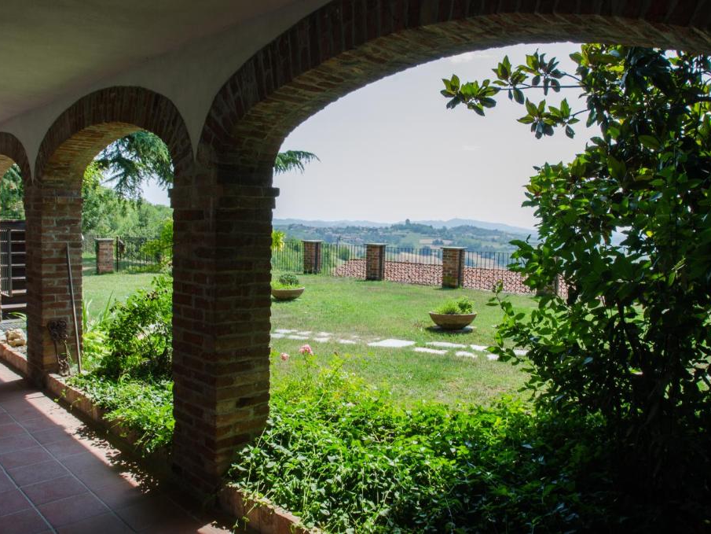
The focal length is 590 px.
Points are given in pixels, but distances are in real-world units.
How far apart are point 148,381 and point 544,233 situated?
3522 millimetres

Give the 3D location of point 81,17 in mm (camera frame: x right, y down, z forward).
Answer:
(-1455, -1321, 3116)

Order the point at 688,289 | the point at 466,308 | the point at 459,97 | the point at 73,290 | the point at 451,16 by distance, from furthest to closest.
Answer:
1. the point at 466,308
2. the point at 73,290
3. the point at 459,97
4. the point at 451,16
5. the point at 688,289

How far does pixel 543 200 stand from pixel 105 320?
5.15 meters

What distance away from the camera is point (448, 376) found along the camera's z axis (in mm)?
6512

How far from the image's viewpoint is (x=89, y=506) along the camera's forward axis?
3366 millimetres

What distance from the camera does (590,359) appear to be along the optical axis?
2.58m

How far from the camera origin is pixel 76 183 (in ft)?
18.6

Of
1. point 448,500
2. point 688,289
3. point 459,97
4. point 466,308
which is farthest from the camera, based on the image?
point 466,308

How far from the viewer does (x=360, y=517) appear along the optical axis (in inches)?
108

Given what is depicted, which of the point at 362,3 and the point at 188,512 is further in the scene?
the point at 188,512

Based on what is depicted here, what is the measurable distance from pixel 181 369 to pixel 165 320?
5.86 feet

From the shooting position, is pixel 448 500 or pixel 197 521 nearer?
pixel 448 500

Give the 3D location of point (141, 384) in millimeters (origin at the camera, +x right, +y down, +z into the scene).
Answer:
(-1780, 978, 4874)

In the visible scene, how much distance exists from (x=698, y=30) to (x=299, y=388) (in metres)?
3.44

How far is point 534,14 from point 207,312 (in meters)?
2.32

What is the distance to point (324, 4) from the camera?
262 centimetres

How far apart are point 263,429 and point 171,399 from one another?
1126mm

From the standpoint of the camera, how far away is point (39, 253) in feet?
18.4

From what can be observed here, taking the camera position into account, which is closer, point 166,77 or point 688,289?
point 688,289

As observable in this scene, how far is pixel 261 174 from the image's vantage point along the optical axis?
3494 mm

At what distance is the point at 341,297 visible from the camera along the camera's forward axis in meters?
13.4

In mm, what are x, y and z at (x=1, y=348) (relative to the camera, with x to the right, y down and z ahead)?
(-4150, 959, 6891)
